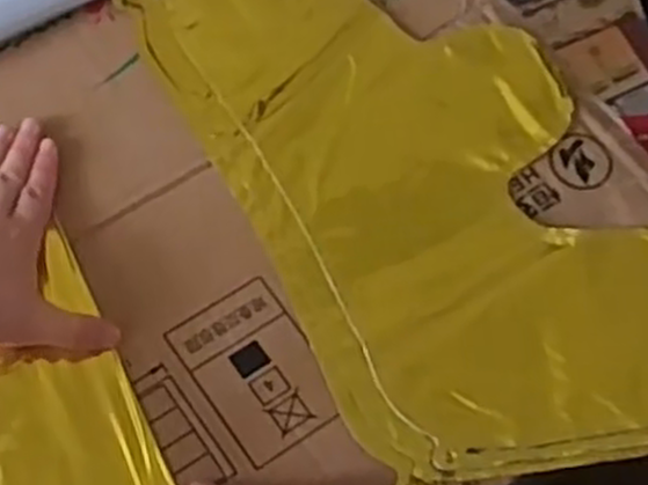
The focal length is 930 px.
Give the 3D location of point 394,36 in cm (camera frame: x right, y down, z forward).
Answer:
(4.0, -12.5, 60.2)

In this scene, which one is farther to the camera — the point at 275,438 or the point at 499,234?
the point at 499,234

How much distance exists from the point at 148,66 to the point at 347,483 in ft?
0.912

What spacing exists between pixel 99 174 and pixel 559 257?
27.1 centimetres

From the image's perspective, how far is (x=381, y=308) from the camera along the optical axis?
1.733 ft

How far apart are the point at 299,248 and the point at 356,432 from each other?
0.362 ft

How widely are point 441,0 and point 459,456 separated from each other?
0.300 metres

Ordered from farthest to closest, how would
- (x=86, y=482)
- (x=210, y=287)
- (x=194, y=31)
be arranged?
(x=194, y=31) > (x=210, y=287) > (x=86, y=482)

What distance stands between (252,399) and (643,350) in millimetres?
221

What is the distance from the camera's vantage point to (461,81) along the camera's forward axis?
0.596 m

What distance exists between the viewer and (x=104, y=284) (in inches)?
20.15

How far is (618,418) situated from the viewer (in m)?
0.528

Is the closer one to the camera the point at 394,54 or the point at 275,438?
the point at 275,438

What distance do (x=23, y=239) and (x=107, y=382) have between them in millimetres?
90

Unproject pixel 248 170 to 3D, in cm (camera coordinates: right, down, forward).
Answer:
(-4.6, -4.1, 55.2)

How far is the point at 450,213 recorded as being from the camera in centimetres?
56.0

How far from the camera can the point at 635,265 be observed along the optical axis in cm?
56.3

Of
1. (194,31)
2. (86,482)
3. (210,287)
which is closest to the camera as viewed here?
(86,482)

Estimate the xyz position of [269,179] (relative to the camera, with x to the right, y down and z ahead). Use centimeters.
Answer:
(-3.4, -3.5, 55.0)

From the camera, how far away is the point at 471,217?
22.19 inches

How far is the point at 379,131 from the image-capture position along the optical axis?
57.5cm

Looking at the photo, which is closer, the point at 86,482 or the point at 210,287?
the point at 86,482

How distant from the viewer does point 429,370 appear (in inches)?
20.39
